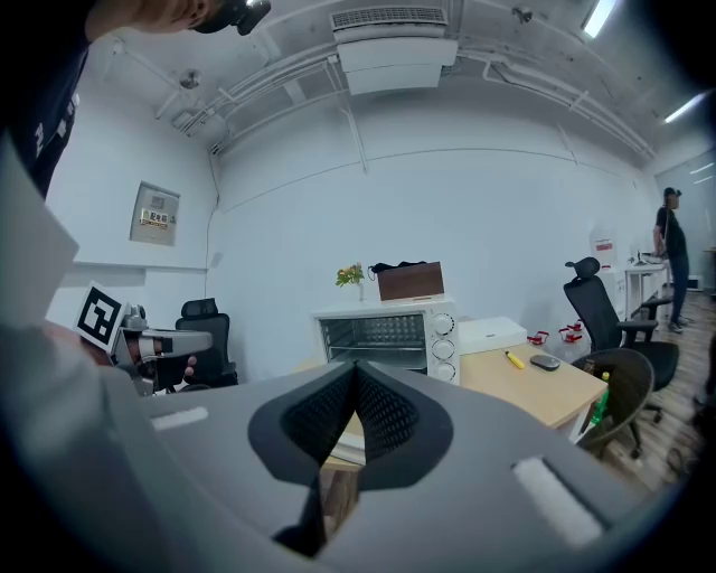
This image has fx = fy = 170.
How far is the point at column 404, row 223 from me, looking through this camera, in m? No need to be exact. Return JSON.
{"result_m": 1.2}
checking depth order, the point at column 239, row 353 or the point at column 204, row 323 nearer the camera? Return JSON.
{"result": "point at column 204, row 323"}
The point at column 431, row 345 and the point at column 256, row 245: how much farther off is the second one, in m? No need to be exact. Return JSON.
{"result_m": 1.1}
